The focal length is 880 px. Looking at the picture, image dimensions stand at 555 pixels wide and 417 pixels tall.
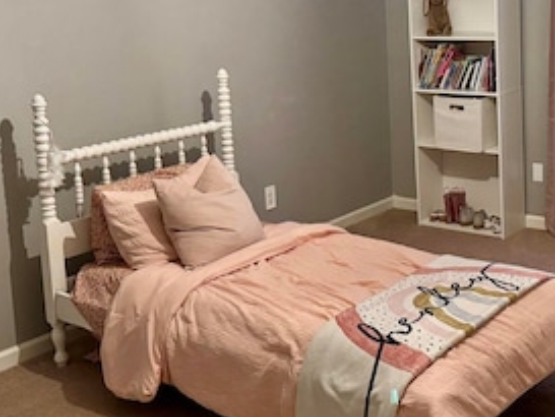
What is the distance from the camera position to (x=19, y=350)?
4118mm

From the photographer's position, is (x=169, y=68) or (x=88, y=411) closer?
(x=88, y=411)

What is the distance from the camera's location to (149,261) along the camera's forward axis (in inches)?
146

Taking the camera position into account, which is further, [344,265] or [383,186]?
[383,186]

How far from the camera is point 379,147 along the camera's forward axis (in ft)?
19.0

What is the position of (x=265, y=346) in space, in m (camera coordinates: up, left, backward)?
(-0.46, 0.03, -3.07)

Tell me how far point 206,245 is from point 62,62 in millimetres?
1116

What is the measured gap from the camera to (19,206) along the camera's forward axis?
402 cm

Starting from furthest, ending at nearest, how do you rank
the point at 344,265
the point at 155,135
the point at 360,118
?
the point at 360,118
the point at 155,135
the point at 344,265

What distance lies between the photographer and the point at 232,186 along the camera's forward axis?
3943 mm

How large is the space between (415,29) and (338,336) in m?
2.84

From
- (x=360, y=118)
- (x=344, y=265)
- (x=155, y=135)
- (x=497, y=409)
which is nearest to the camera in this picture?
(x=497, y=409)

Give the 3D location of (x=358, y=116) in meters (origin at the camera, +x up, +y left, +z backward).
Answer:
(0.58, -0.52, -5.59)

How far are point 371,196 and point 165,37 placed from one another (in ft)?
6.40

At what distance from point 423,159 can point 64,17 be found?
2.42 m

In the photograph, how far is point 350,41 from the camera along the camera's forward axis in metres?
5.44

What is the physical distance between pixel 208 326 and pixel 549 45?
2781 millimetres

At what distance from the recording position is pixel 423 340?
9.23ft

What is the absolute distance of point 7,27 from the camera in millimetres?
3845

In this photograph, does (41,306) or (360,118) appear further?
(360,118)

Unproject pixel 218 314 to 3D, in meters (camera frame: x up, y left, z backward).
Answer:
(-0.37, 0.20, -3.27)

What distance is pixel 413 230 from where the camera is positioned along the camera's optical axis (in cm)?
543

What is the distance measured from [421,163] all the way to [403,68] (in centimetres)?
70
